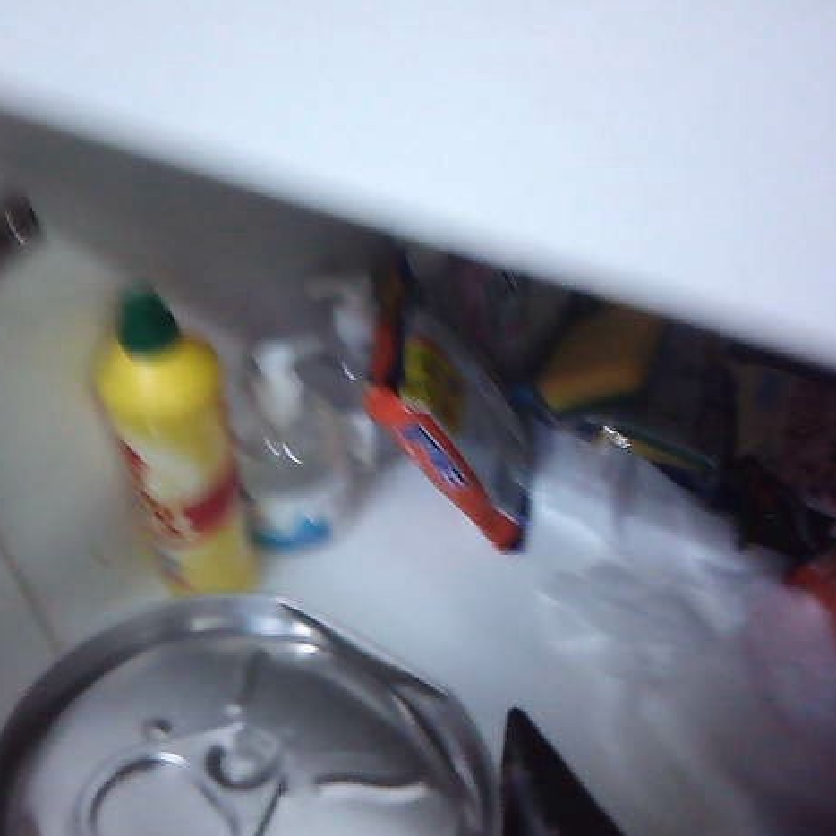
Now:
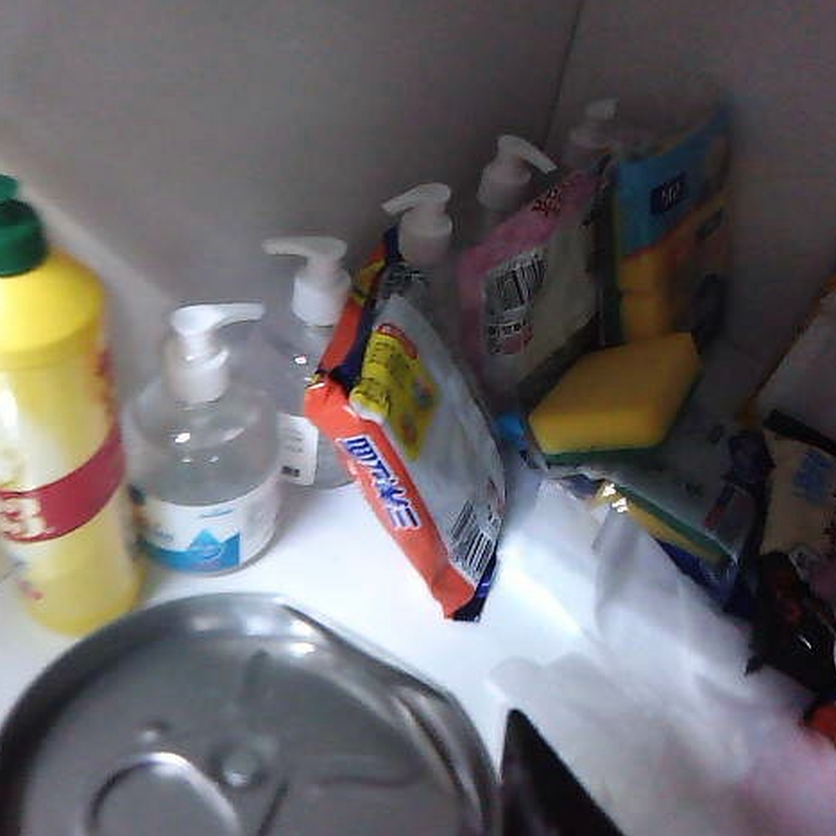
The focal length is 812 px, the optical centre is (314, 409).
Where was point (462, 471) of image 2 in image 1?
[493, 437]
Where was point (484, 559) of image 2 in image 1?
[520, 502]
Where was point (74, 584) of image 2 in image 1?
[218, 573]
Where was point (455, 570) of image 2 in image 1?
[501, 514]
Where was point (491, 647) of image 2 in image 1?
[536, 567]
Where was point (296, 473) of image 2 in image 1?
[363, 463]
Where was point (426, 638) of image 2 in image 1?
[487, 570]
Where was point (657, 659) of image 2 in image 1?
[667, 553]
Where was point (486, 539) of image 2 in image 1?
[520, 486]
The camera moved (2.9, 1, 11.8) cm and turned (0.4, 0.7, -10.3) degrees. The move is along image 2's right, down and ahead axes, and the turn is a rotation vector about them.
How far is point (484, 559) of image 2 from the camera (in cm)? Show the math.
In image 1: (520, 502)
Lens distortion: small
With the camera's turn undone = (520, 502) rotated by (-0.4, -0.7, 10.3) degrees = (489, 542)
Parallax in y = 542 - 559 = -17 px
Pixels from centre = 542 - 409 = 133 px
Depth = (focal length · move down - pixels from centre · move ahead) / parallax = (812 · 1 - 133 · 11.8) / (-17) = (812 - 1569.4) / (-17) = -757.4 / (-17) = 44.6 cm
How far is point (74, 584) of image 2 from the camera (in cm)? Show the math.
In image 1: (218, 573)
Lens distortion: small
With the camera's turn undone = (218, 573) rotated by (-0.4, -0.7, 10.3) degrees = (179, 558)
Parallax in x = 179 - 74 = 105 px
Pixels from centre = 179 - 314 = -135 px
Depth = (focal length · move right - pixels from centre · move ahead) / parallax = (812 · 2.9 - (-135) · 11.8) / 105 = (2354.8 - (-1593)) / 105 = 3947.8 / 105 = 37.6 cm
